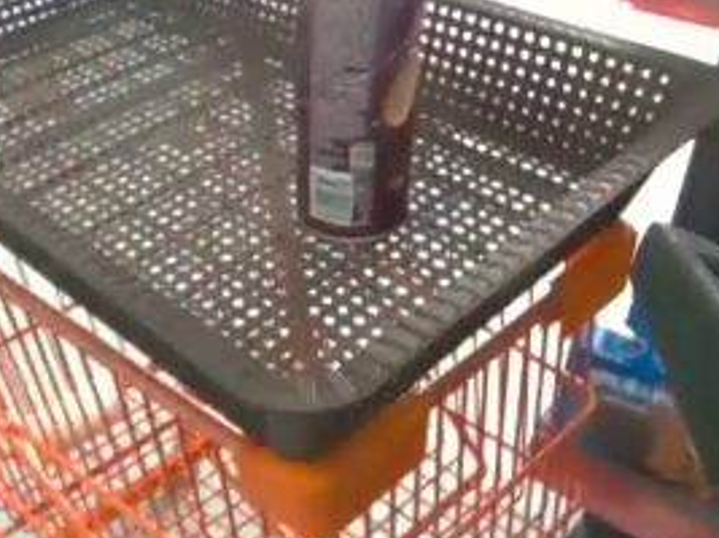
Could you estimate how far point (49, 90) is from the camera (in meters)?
0.633

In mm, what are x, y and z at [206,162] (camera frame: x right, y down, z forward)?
(-100, -69, 575)

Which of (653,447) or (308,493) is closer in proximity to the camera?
(308,493)

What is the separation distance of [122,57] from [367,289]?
0.984 ft

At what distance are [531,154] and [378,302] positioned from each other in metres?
0.161

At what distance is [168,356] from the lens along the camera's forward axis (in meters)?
0.342

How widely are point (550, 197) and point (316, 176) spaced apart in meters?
0.147

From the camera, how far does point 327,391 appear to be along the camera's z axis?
1.105 ft

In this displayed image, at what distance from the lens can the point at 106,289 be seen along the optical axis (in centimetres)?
36.2

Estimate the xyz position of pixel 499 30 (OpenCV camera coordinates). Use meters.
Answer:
(0.084, -0.147, 0.575)

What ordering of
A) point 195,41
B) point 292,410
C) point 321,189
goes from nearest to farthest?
point 292,410 < point 321,189 < point 195,41

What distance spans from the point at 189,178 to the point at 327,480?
9.94 inches

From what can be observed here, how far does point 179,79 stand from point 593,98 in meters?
0.282

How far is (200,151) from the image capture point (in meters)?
0.585

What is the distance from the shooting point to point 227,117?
24.00 inches

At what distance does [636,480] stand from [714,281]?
0.661m

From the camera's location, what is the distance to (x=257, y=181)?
562 millimetres

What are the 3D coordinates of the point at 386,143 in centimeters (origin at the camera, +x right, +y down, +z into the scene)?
(1.2, -6.5, 47.3)

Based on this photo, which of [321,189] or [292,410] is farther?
[321,189]

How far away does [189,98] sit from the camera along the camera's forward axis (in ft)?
2.049

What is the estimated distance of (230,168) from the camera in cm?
57.3

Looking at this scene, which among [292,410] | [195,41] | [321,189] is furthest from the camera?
[195,41]

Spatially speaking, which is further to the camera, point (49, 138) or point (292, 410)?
point (49, 138)
